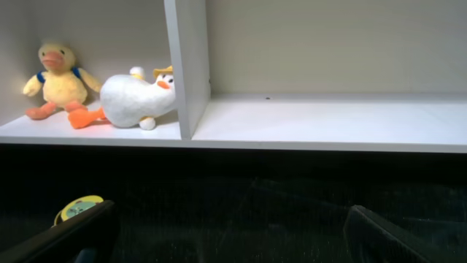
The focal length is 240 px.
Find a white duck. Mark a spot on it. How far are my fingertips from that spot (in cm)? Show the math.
Where the fingertips would meet: at (232, 207), depth ~ 9.9 cm
White duck: at (136, 101), depth ~ 33.4 cm
Ahead = object depth - fingertip depth = 33.4 - 9.9 = 23.5 cm
Right of the fingertips ~ -13.4 cm
Down from the fingertips ~ -7.6 cm
Total distance = sqrt(ahead**2 + right**2 + down**2) = sqrt(23.5**2 + (-13.4)**2 + (-7.6)**2) = 28.1 cm
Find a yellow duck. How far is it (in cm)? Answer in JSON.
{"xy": [62, 79], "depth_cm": 40.1}
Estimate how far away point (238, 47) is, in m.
0.44
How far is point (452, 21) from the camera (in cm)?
40.0
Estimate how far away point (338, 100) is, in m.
0.43
